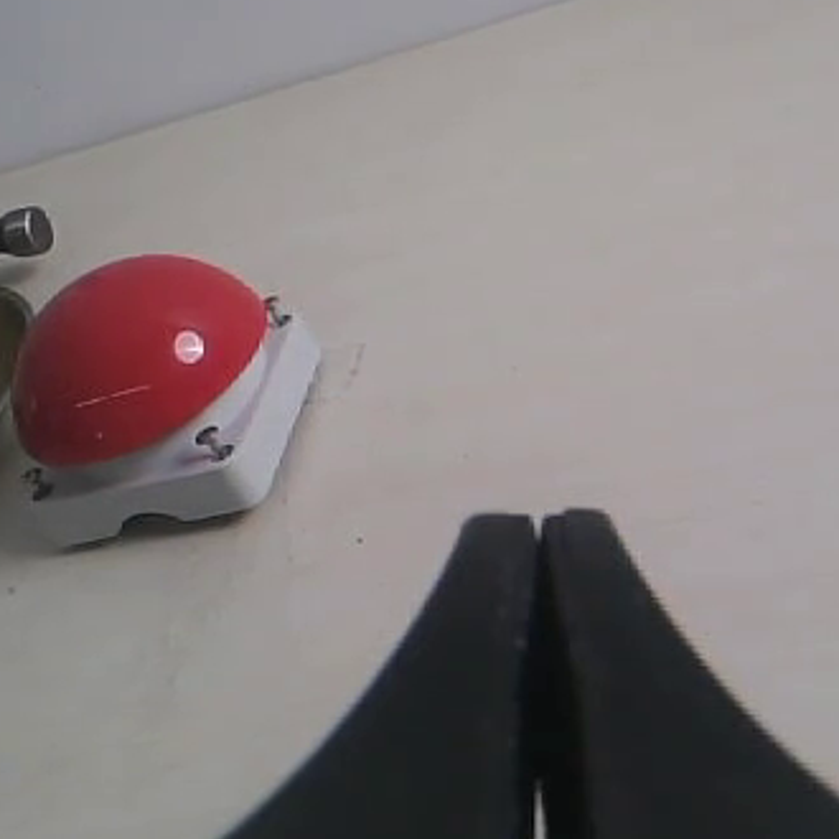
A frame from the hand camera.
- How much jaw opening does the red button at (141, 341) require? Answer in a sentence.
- To fit around the red button at (141, 341), the fingers should spread 9.0 centimetres.
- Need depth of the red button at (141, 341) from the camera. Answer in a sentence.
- The distance from the camera to the red button at (141, 341) is 42.2 centimetres.
